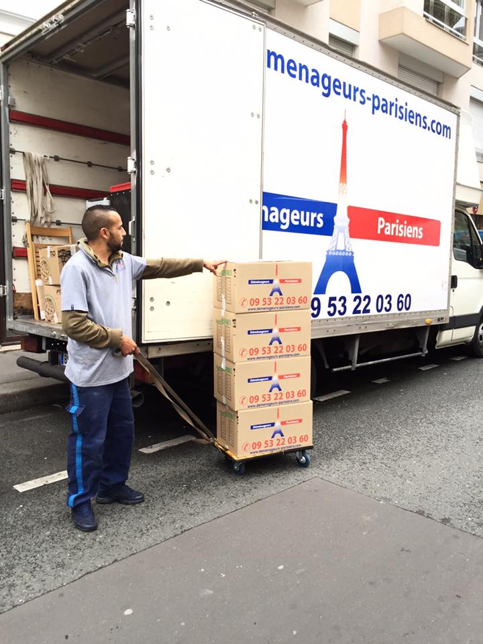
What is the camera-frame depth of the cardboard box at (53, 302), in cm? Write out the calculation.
Opposite edges: (52, 285), (52, 323)
Real span across the view ≈ 32.0 cm
Span in pixels = 323 - 285 = 38 px
Focal length ≈ 550 px
Depth = focal length * real span / span in pixels = 550 * 32.0 / 38 = 463.2 cm
